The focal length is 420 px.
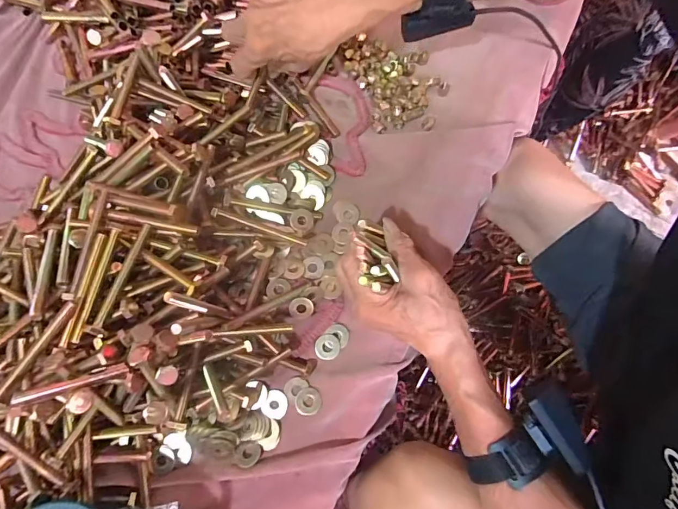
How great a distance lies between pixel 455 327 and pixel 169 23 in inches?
18.16

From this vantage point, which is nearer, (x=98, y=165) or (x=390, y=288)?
(x=390, y=288)

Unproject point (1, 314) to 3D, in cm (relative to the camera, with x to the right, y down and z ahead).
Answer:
(-32.0, 5.7, 39.2)

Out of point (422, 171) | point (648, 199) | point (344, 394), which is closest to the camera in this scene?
point (344, 394)

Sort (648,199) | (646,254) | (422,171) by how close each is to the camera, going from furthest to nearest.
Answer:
1. (648,199)
2. (646,254)
3. (422,171)

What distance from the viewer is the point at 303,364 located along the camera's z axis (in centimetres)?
40.4

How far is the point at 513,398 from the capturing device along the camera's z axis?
691mm

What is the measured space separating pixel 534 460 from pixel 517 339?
1.336ft

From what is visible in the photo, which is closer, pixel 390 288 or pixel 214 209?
pixel 390 288

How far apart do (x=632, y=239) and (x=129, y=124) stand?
608 mm

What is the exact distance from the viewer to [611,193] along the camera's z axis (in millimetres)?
940

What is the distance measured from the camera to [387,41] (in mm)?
517

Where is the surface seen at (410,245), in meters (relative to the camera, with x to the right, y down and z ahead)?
(0.064, -0.008, 0.374)

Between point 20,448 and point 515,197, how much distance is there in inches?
23.74

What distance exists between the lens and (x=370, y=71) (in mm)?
507

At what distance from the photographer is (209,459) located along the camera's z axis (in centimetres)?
38.6

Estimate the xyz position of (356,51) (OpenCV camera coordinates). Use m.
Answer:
(0.022, -0.254, 0.518)

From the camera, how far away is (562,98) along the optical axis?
0.713 m

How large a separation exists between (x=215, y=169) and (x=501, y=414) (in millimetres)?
356

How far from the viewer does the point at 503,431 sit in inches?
13.07

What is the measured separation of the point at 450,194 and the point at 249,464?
34.3 centimetres

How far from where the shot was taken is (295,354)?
412 millimetres

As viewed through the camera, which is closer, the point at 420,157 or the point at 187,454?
the point at 187,454
